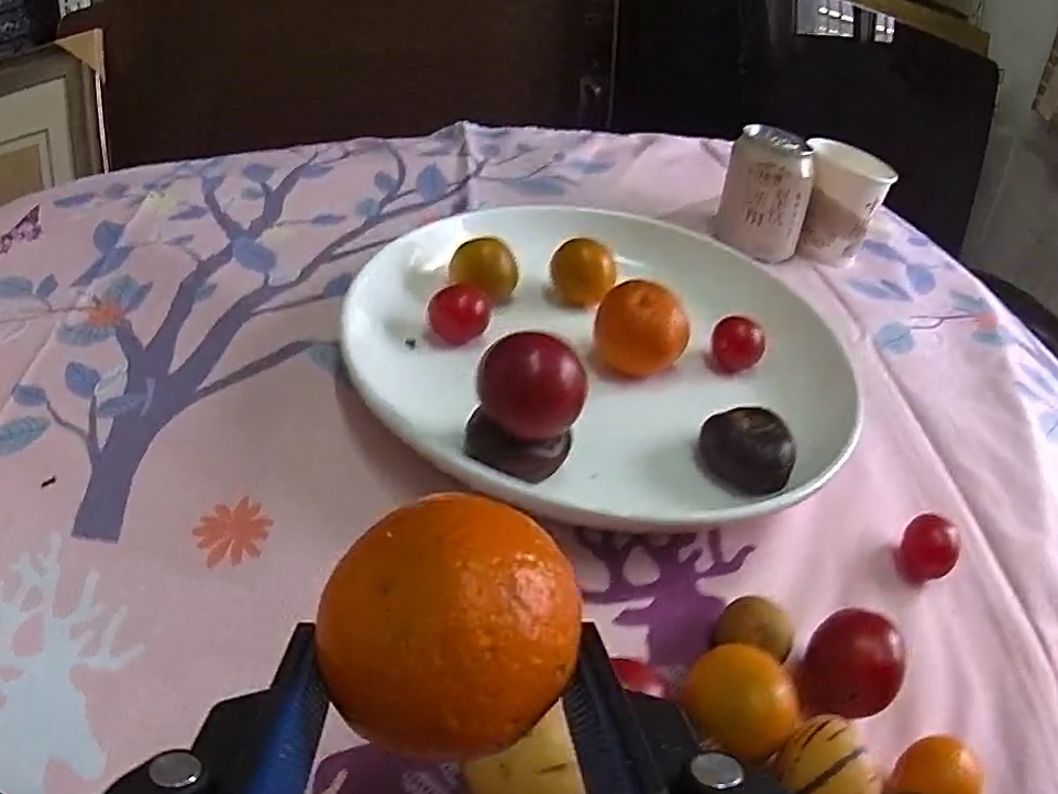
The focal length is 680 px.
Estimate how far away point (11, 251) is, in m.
0.435
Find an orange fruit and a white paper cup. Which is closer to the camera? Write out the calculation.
Orange fruit: at (450, 617), depth ≈ 9.5 cm
White paper cup: at (852, 180), depth ≈ 38.1 cm
Depths: 9.5 < 38.1
Closer: orange fruit
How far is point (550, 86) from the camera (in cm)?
103.0
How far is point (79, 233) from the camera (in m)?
0.441
